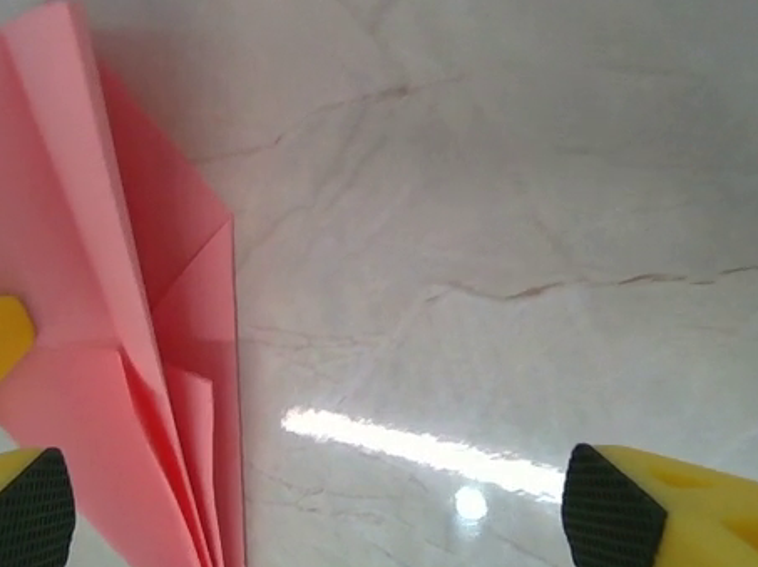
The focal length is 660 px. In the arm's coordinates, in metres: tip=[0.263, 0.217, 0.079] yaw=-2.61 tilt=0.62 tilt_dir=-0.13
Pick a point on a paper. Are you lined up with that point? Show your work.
Paper: pixel (77, 214)
Going straight down, the gripper lands at: (463, 355)
Error right in the image ≈ -0.103 m
Error up in the image ≈ 0.033 m
Image right, in the arm's axes = (cos(yaw), sin(yaw)) = (cos(-2.61), sin(-2.61)) = (-0.862, -0.507)
Image up, in the arm's axes = (-sin(yaw), cos(yaw)) = (0.507, -0.862)
Move = error right × image right + error up × image up = -0.103 × (-0.862, -0.507) + 0.033 × (0.507, -0.862) = (0.106, 0.024) m
Target = tip + move = (0.263, 0.217) + (0.106, 0.024) = (0.369, 0.241) m
Length of the move = √(0.106² + 0.024²) = 0.109 m
Lined up (within 0.02 m)? 0.109 ≥ 0.02, so no
